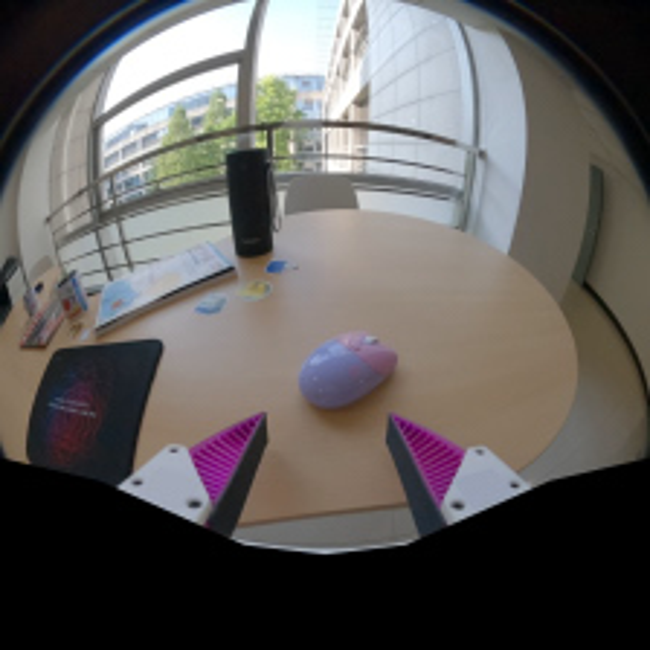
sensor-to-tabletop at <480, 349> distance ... 274 mm
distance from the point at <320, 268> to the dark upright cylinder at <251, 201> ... 178 mm
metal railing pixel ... <378, 152>
